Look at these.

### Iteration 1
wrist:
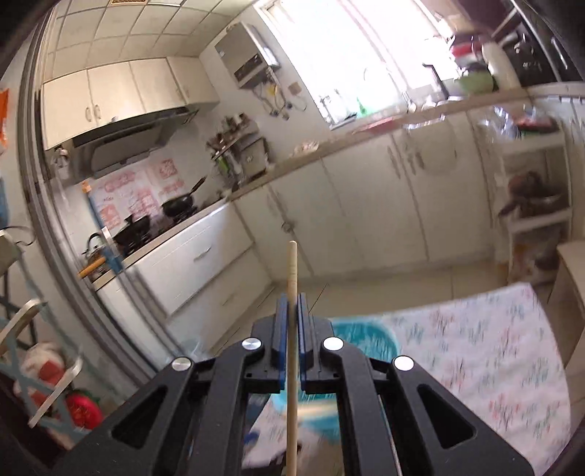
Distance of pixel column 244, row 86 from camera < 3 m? Yes

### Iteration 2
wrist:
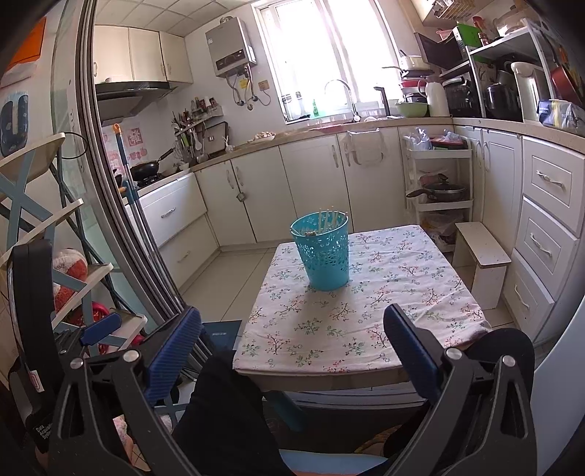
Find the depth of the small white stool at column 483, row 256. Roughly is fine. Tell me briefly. Somewhere near 0.7 m.
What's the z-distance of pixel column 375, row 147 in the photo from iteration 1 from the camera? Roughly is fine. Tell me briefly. Looks like 0.9 m.
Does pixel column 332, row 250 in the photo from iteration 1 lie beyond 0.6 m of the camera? Yes
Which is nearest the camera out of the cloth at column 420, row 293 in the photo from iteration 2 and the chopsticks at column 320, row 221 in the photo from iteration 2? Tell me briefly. the cloth
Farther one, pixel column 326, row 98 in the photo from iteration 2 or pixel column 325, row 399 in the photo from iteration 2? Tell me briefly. That would be pixel column 326, row 98 in the photo from iteration 2.
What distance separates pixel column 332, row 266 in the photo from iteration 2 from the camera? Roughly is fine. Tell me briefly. It's roughly 0.5 m from the lens.
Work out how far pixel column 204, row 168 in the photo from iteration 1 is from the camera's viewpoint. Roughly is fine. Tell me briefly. I'd estimate 1.9 m.
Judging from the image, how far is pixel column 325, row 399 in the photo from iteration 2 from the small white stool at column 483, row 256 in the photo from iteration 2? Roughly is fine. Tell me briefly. Looks like 0.8 m.
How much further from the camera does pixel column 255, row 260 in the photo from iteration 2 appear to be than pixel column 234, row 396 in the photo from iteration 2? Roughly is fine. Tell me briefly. Depth difference is 1.3 m.
